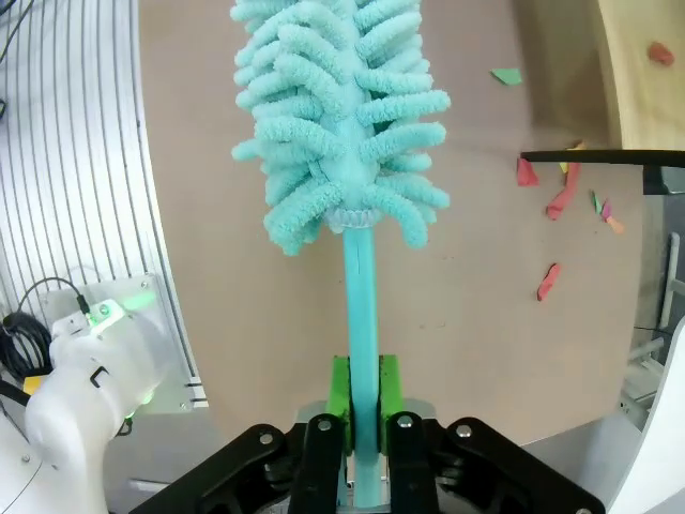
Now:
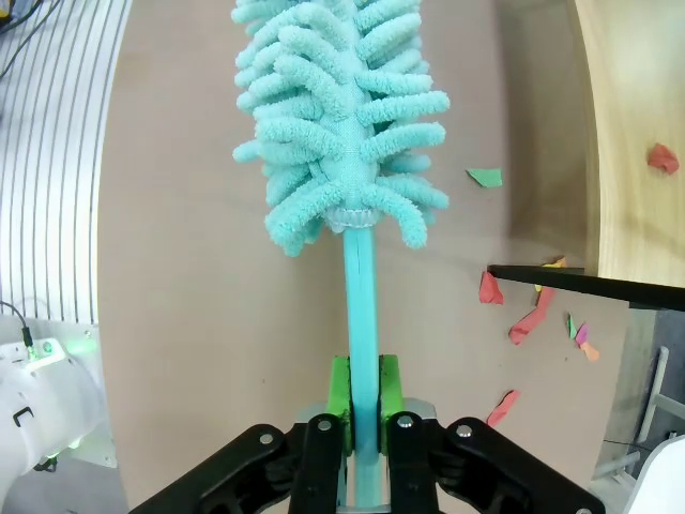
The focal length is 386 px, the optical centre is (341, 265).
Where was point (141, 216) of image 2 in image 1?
[197, 153]
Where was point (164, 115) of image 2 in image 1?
[201, 56]
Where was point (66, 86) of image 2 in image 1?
[72, 56]
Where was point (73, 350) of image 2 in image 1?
[131, 306]
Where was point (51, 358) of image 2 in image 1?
[111, 319]
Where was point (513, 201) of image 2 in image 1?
[533, 95]
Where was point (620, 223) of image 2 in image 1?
[634, 105]
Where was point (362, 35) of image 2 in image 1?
moved
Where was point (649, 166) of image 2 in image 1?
[650, 60]
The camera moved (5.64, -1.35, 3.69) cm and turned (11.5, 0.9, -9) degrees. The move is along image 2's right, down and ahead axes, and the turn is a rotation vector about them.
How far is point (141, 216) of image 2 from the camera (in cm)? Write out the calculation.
Same point in image 1: (197, 153)
Lens distortion: too large to triangulate
Depth ≈ 33.9 cm
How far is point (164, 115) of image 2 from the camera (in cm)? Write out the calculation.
Same point in image 1: (201, 56)
Lens distortion: too large to triangulate
Depth ≈ 33.4 cm
